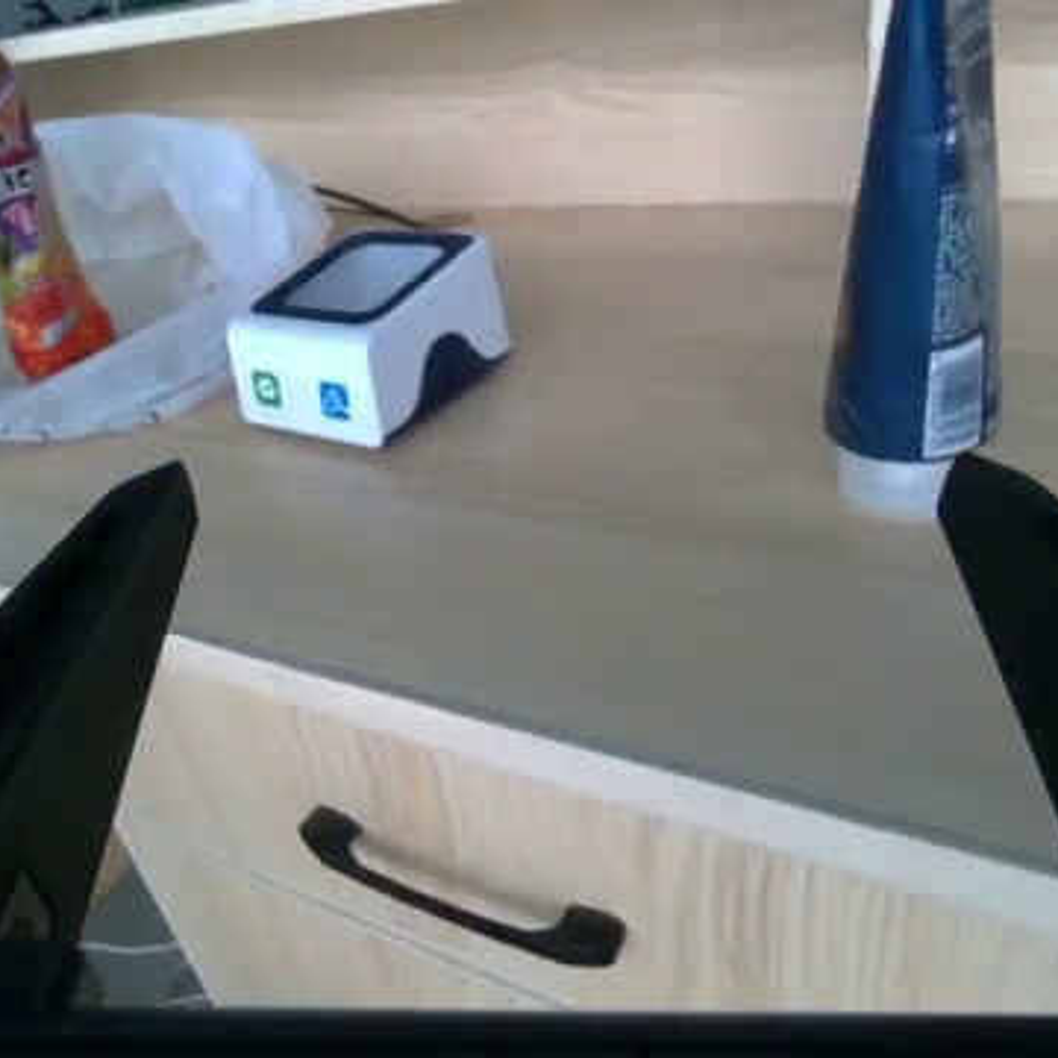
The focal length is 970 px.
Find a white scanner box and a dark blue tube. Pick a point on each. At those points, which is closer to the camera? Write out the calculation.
White scanner box: pixel (368, 333), depth ≈ 42.3 cm
Dark blue tube: pixel (918, 251), depth ≈ 27.6 cm
Comparison: 27.6 < 42.3
Answer: dark blue tube
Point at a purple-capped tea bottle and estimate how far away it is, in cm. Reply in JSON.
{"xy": [4, 180], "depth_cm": 54.9}
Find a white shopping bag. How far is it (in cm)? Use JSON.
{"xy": [157, 204], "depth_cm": 68.9}
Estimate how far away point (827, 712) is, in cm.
28.3
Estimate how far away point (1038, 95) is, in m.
0.565
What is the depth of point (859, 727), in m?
0.277
